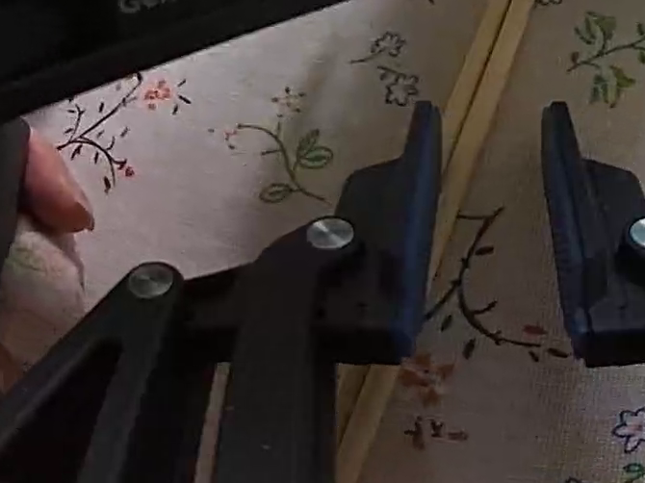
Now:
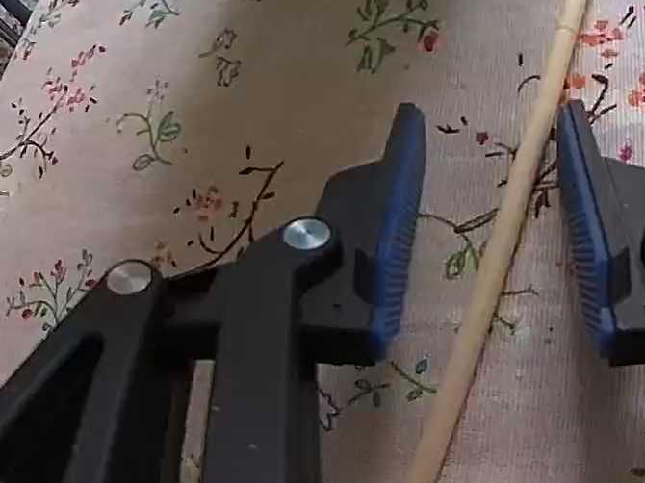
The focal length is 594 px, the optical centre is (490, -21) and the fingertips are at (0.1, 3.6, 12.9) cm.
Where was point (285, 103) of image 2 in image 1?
[493, 136]
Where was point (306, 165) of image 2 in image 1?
[527, 214]
